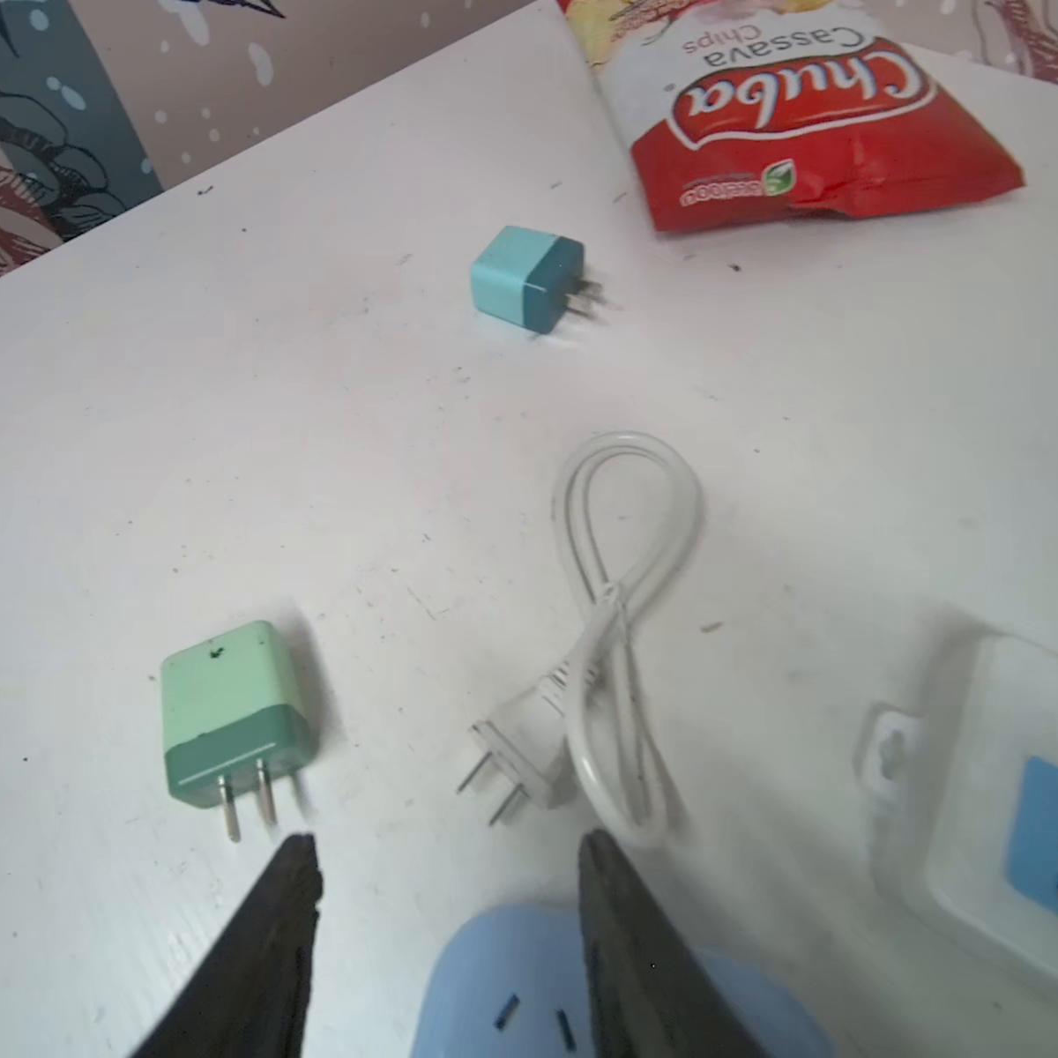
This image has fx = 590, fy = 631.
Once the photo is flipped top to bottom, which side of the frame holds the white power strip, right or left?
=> right
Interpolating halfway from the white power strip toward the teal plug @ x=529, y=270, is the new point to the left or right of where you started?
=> left
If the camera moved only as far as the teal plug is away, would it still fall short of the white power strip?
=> no
